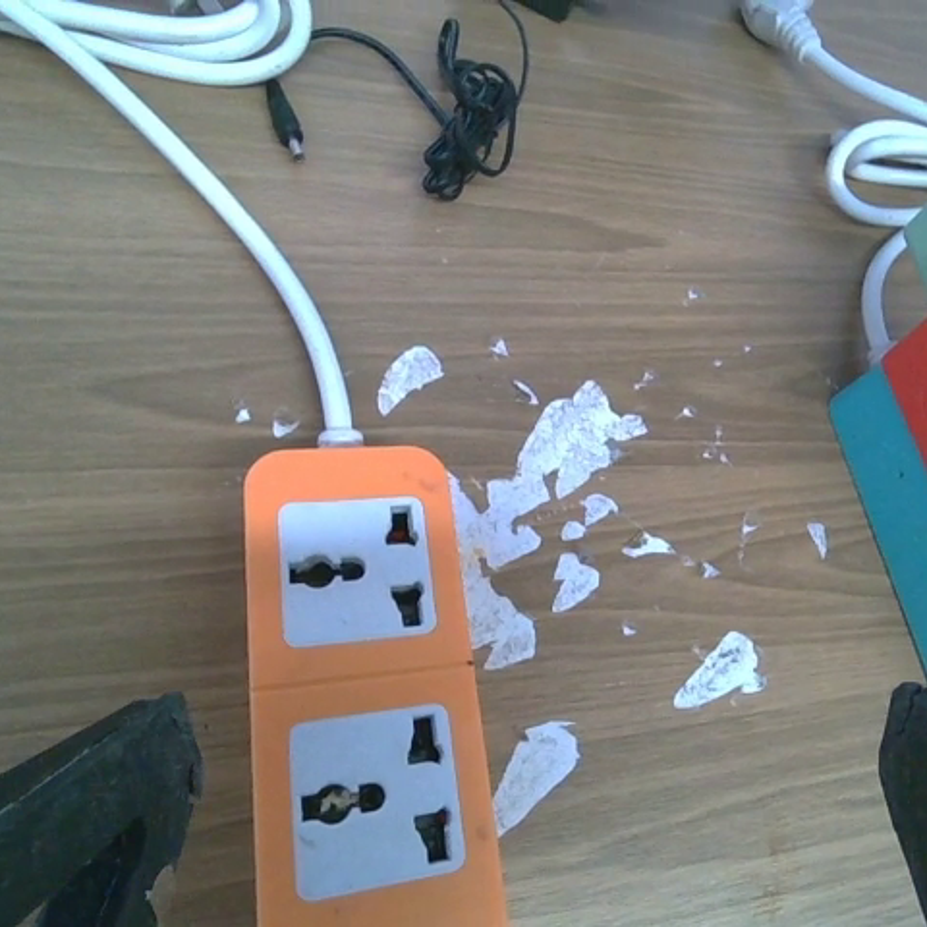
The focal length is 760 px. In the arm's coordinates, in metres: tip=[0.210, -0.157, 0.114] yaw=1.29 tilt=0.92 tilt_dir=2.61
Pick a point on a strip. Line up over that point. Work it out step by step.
Strip: pixel (364, 676)
Where the gripper would land: (433, 779)
Error right in the picture ≈ -0.016 m
Error up in the picture ≈ 0.022 m
Picture right, in the arm's axes = (cos(yaw), sin(yaw)) = (cos(1.29), sin(1.29)) = (0.277, 0.961)
Picture up, in the arm's axes = (-sin(yaw), cos(yaw)) = (-0.961, 0.277)
Move = error right · picture right + error up · picture up = -0.016 · (0.277, 0.961) + 0.022 · (-0.961, 0.277) = (-0.026, -0.009) m
Target = tip + move = (0.210, -0.157) + (-0.026, -0.009) = (0.184, -0.166) m
Length of the move = √((-0.026)² + (-0.009)²) = 0.028 m
Lined up to begin with (within 0.02 m)? 0.028 ≥ 0.02, so no
